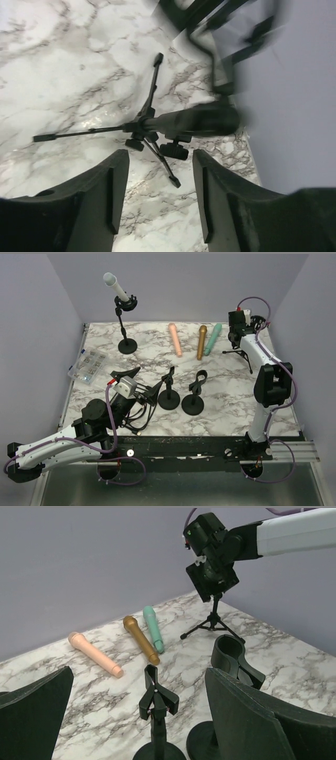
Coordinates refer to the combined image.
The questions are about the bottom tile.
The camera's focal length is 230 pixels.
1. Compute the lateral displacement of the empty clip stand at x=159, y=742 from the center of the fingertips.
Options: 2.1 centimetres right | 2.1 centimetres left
2.1 centimetres right
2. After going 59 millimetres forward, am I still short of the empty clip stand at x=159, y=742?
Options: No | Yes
No
